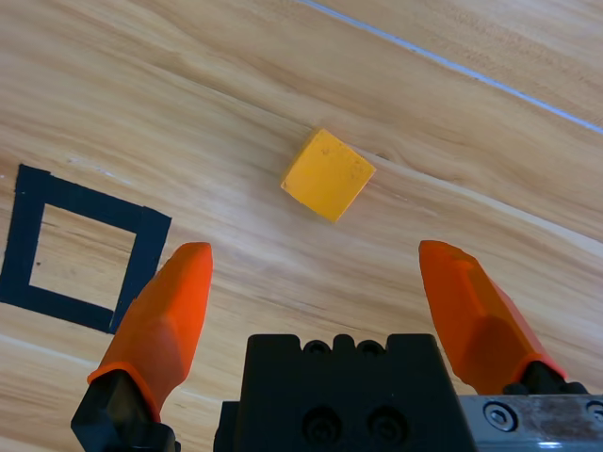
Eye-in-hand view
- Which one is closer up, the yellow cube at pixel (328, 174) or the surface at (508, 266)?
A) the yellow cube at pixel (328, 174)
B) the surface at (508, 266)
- A) the yellow cube at pixel (328, 174)
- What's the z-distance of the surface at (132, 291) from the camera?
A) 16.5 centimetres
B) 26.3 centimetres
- B) 26.3 centimetres
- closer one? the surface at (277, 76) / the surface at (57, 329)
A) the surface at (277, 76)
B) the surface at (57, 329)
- A) the surface at (277, 76)
